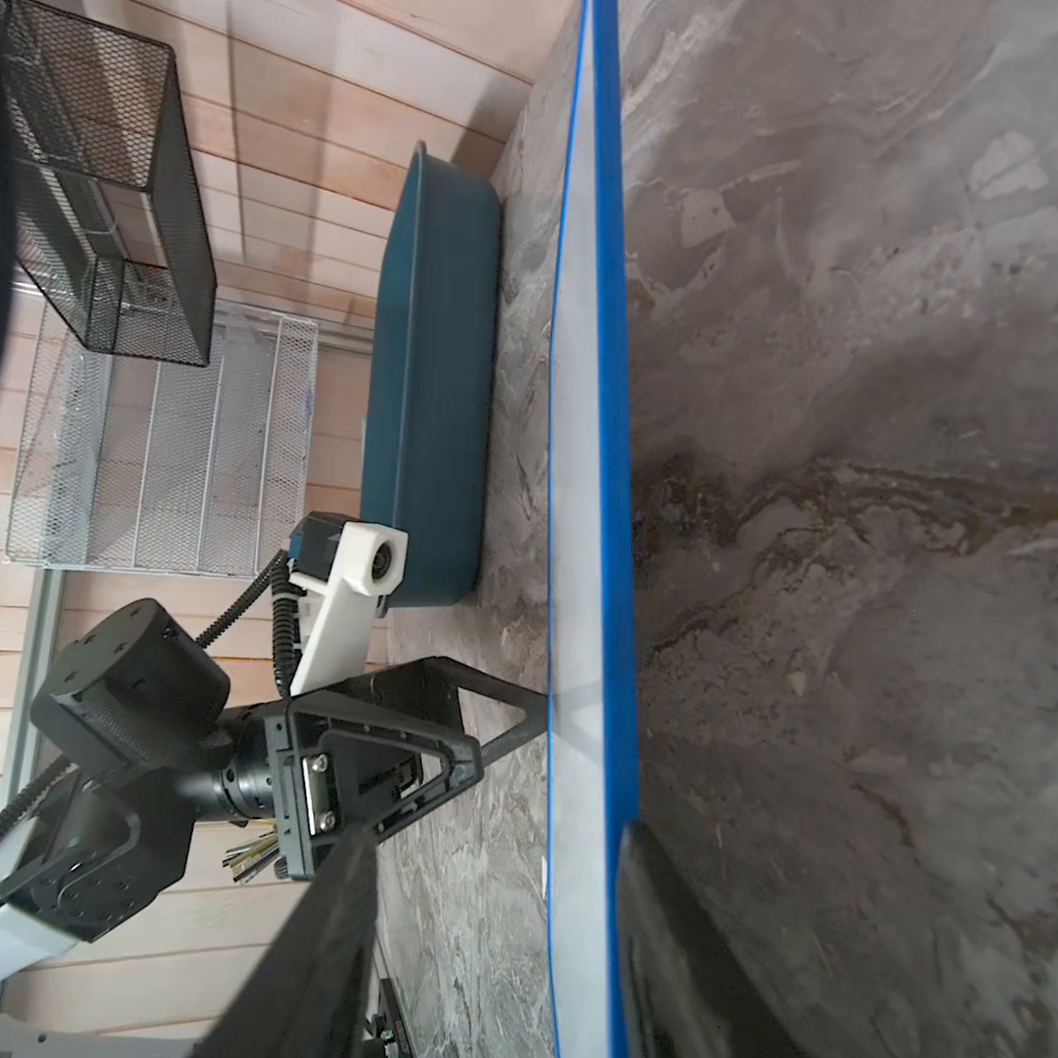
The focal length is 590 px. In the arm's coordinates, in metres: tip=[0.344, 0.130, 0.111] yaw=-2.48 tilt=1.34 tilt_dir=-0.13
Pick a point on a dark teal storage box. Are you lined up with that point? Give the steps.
Dark teal storage box: at (436, 310)
Spot straight below the gripper: (954, 828)
Error right in the picture ≈ -0.278 m
Error up in the picture ≈ 0.292 m
Picture right, in the arm's axes = (cos(yaw), sin(yaw)) = (cos(-2.48), sin(-2.48)) = (-0.789, -0.614)
Picture up, in the arm's axes = (-sin(yaw), cos(yaw)) = (0.614, -0.789)
Move = error right · picture right + error up · picture up = -0.278 · (-0.789, -0.614) + 0.292 · (0.614, -0.789) = (0.399, -0.060) m
Target = tip + move = (0.344, 0.130) + (0.399, -0.060) = (0.743, 0.070) m
Distance to move = √(0.399² + (-0.060)²) = 0.403 m
Lined up (within 0.02 m)? 0.403 ≥ 0.02, so no
